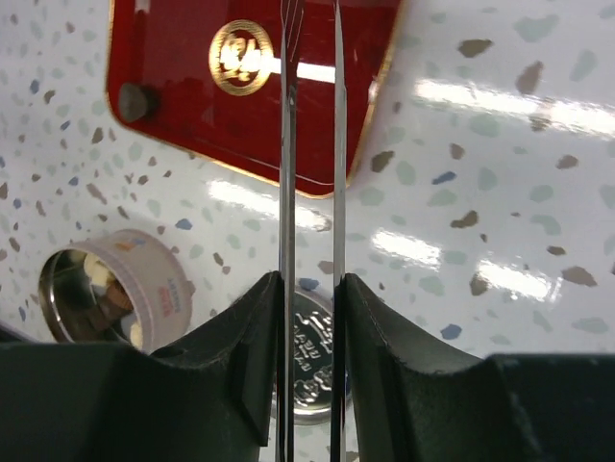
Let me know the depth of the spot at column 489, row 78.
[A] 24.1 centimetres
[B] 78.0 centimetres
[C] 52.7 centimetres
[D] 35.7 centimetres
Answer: [A] 24.1 centimetres
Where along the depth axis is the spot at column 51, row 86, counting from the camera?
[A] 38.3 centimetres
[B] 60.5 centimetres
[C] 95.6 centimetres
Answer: [A] 38.3 centimetres
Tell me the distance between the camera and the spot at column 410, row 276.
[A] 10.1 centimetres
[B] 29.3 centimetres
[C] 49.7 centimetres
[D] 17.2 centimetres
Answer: [B] 29.3 centimetres
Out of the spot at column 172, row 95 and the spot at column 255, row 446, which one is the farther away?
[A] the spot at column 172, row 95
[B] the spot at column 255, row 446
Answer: [A] the spot at column 172, row 95
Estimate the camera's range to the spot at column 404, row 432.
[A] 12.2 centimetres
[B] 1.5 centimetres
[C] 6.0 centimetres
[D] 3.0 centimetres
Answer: [C] 6.0 centimetres
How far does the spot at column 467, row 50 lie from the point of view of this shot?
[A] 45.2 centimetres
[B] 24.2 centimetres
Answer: [B] 24.2 centimetres
